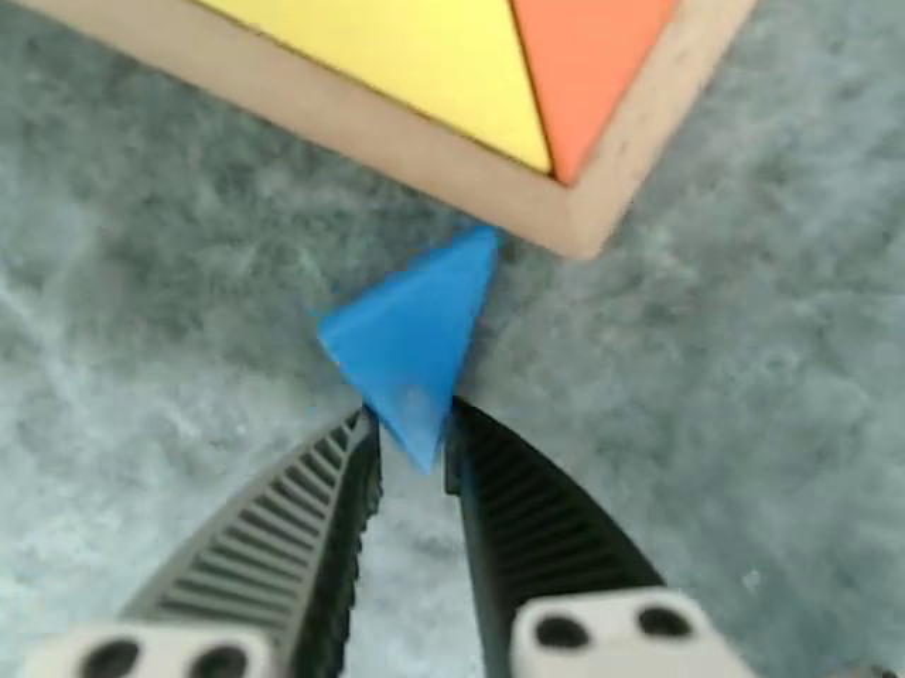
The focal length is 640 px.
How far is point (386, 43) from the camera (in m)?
0.085
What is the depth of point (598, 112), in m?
0.091
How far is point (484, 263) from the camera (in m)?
0.104
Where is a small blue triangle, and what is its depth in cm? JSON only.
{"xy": [410, 339], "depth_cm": 10.7}
